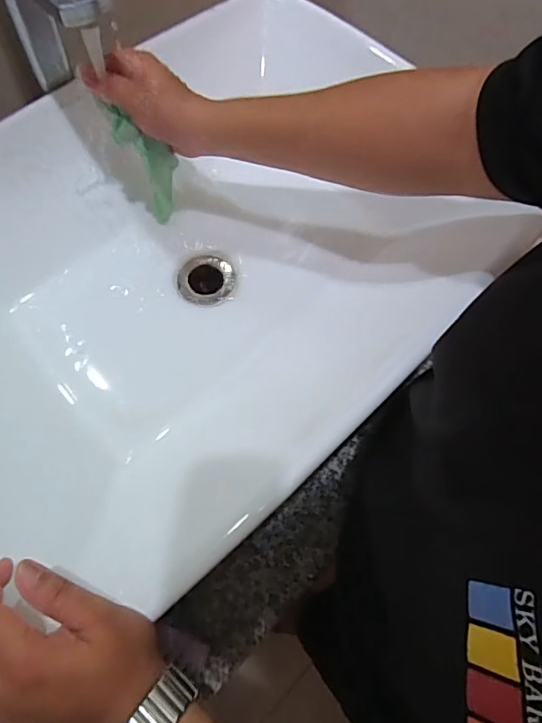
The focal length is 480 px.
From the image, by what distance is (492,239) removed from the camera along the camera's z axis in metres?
0.408

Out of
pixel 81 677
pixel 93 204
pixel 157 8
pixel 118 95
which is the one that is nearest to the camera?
pixel 81 677

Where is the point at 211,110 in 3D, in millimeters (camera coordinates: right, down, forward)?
(-53, -219, 398)

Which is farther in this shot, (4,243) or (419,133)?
(4,243)

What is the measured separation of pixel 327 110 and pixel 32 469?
14.37 inches

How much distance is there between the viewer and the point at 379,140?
35.5 cm

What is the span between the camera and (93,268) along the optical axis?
47.2cm

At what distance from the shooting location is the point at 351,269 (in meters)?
0.496

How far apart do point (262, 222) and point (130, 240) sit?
146 millimetres

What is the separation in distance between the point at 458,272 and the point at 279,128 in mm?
197

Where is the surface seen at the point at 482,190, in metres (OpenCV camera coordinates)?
(0.151, -0.126, 0.352)

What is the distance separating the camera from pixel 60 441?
390mm

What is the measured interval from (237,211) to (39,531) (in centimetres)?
36.9

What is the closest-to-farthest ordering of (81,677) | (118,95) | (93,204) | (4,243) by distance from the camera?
(81,677)
(118,95)
(4,243)
(93,204)

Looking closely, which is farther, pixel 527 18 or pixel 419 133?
pixel 527 18

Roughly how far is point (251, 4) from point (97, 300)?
38.7cm

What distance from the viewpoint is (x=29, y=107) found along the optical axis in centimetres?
44.3

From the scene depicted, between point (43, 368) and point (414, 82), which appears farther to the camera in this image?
point (43, 368)

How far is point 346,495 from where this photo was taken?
45.7 cm

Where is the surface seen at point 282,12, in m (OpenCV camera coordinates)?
(0.011, -0.401, 0.527)

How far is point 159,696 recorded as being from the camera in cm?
26.7

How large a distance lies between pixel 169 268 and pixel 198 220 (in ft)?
0.218

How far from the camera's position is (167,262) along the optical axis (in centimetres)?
50.0
